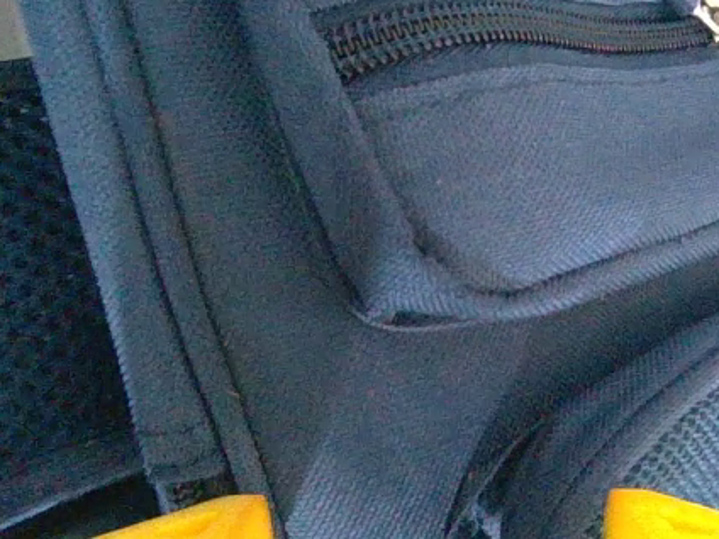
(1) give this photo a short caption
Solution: close-up of a bag's zipped pocket
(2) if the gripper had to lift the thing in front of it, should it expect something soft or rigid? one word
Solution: soft
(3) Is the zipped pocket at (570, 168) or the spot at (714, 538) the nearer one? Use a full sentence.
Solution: Checking the zipped pocket at (570, 168) against the spot at (714, 538), the one with less depth is the spot at (714, 538).
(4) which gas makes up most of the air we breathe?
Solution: nitrogen
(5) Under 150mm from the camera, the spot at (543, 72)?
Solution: yes
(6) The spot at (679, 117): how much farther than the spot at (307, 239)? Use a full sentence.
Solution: The range offset of the spot at (679, 117) beyond the spot at (307, 239) is 25mm.
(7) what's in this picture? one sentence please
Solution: it's a close-up of a dark blue-grey fabric bag with a zip and some mesh, with two orange gripper tips at the bottom edge.
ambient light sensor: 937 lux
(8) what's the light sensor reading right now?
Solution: 937 lux
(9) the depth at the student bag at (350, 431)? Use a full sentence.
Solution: From the viewpoint of this photo, the student bag at (350, 431) is 97mm away.
